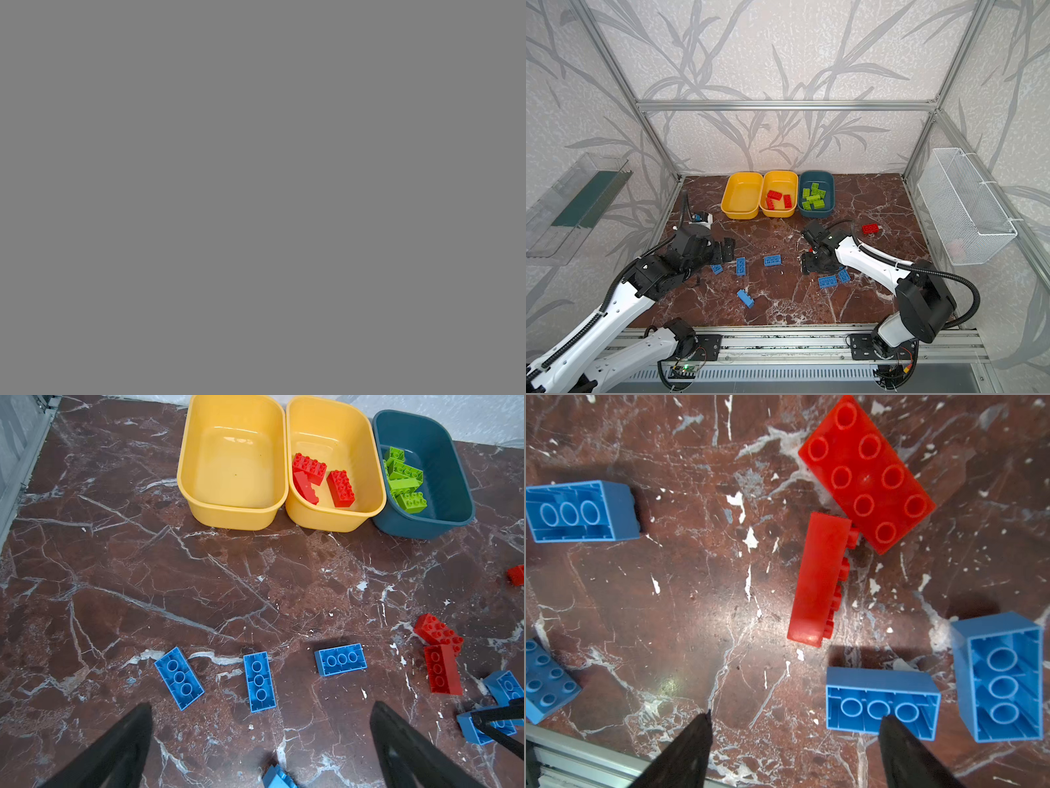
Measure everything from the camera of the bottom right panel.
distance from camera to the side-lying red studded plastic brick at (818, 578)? 11.2cm
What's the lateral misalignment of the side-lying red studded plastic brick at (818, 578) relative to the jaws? 1.4cm right
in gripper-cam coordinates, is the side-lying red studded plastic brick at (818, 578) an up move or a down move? up
